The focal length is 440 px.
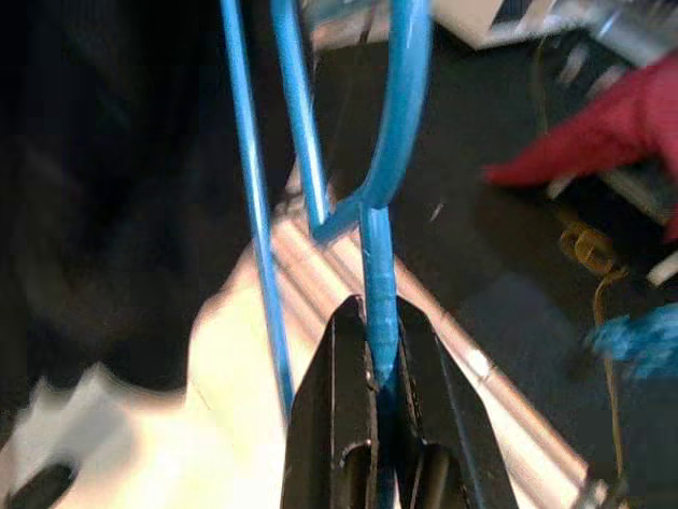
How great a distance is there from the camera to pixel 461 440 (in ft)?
0.214

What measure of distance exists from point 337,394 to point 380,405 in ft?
0.034

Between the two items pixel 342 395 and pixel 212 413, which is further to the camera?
pixel 212 413

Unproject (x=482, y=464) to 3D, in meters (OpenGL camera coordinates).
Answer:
(0.021, -0.030, -0.063)

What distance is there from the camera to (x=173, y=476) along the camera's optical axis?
833 millimetres

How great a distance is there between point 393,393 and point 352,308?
0.063 ft

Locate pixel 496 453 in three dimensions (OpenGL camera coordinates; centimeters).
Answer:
(2.4, -3.0, -6.6)

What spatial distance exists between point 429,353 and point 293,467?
0.030 metres

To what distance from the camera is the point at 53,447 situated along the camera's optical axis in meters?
0.829

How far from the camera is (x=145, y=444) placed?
2.788 feet

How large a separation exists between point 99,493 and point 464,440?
963mm

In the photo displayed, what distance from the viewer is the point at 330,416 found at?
6.7cm

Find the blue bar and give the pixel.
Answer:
(380, 309)

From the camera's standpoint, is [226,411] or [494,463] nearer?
[494,463]

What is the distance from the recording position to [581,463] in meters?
1.023

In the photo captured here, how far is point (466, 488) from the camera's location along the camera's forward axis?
0.201 feet

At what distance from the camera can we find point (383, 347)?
7.9cm
